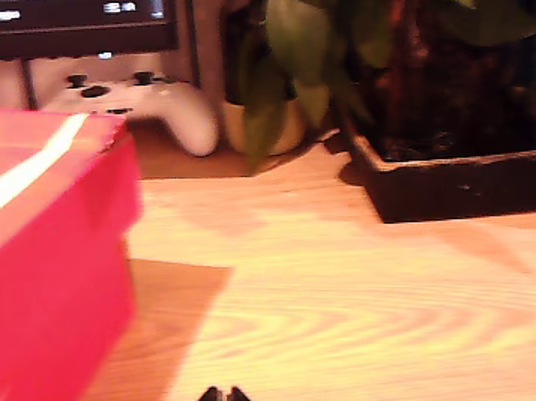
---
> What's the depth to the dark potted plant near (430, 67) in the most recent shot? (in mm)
481 millimetres.
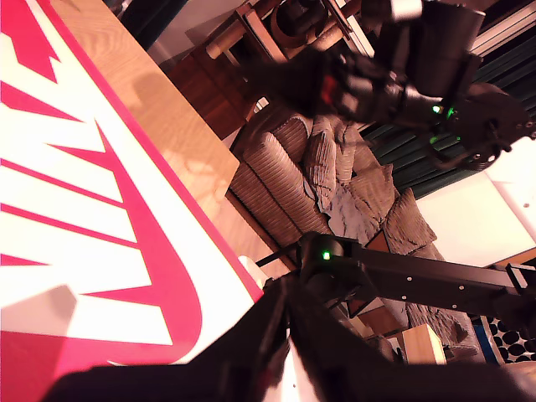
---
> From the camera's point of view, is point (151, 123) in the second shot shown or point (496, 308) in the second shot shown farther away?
Point (151, 123) in the second shot shown.
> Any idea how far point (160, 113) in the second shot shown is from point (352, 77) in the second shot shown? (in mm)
328 millimetres.
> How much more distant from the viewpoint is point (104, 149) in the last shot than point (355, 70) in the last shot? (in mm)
94 millimetres.
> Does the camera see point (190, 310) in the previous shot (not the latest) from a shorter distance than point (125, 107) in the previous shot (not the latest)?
Yes.
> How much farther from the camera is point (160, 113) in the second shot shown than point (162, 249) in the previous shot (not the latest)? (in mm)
125 millimetres.
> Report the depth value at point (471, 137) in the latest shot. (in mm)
372 millimetres.
